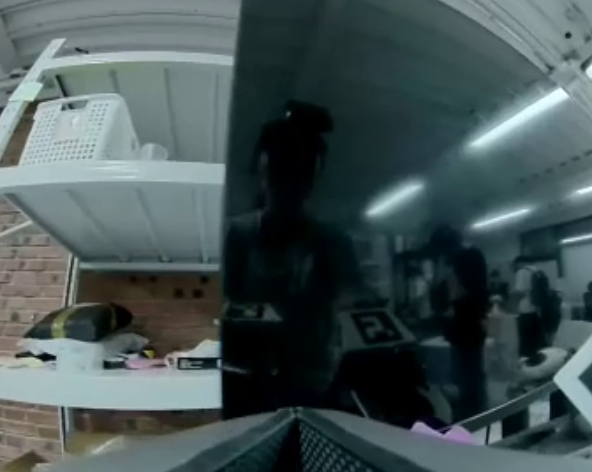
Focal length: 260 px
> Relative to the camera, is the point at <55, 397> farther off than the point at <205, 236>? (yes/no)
no
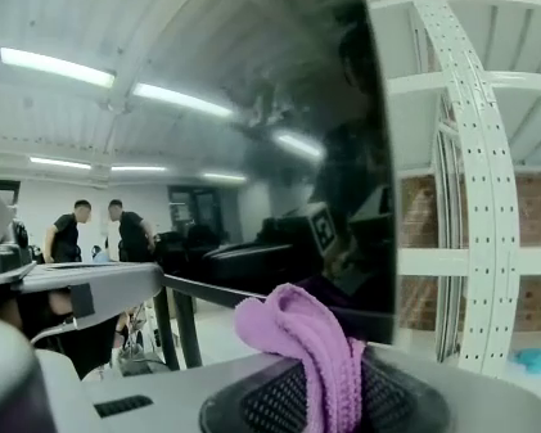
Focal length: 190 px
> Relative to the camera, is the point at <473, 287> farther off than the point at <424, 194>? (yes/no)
no
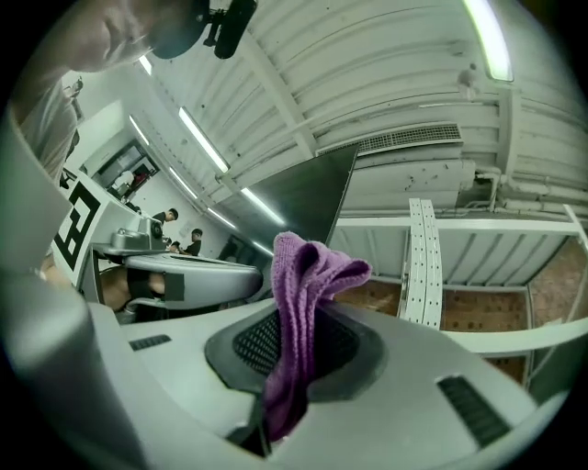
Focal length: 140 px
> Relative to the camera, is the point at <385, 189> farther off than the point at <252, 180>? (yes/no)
no
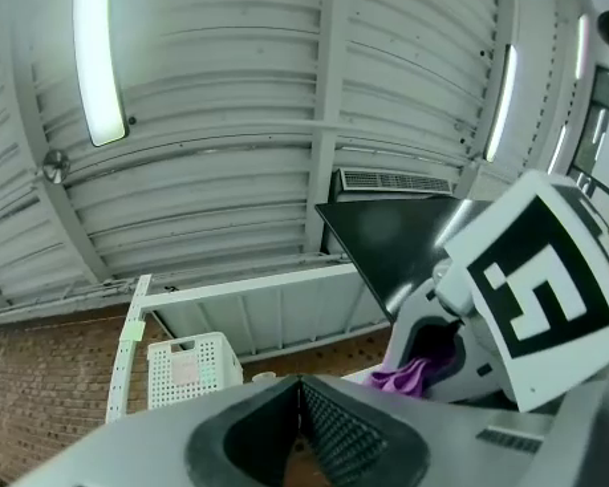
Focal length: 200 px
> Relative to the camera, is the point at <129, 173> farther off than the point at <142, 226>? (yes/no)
no
